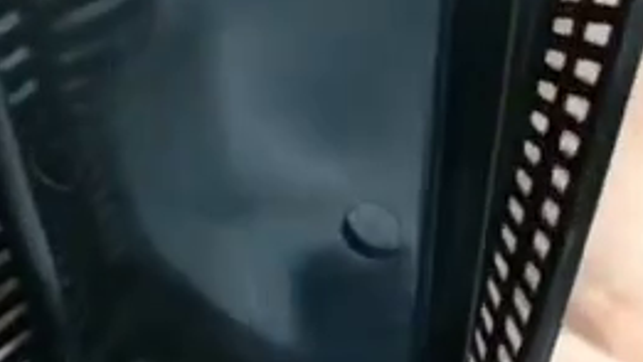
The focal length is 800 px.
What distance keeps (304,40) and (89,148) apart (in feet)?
0.21

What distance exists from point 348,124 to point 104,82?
0.204 feet

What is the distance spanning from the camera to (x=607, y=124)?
14.1cm

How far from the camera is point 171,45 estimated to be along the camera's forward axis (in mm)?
194

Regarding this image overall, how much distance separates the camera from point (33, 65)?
0.661 ft

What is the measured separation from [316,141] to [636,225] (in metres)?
0.08

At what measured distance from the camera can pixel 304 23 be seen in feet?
0.59

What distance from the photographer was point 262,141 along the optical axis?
0.635 ft

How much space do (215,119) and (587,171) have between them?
91 mm

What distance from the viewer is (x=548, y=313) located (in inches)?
5.93

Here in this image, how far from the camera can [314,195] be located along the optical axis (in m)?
0.19

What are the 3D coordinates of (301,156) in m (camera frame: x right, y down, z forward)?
(-0.005, -0.005, 0.191)

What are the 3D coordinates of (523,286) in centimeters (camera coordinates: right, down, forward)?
(4.0, 2.1, 15.3)

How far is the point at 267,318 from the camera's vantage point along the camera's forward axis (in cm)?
20.6

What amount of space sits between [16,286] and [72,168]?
3.4 cm

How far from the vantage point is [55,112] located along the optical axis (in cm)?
20.4

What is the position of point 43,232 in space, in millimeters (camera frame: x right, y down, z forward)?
(-74, 14, 213)

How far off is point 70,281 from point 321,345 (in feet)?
0.23
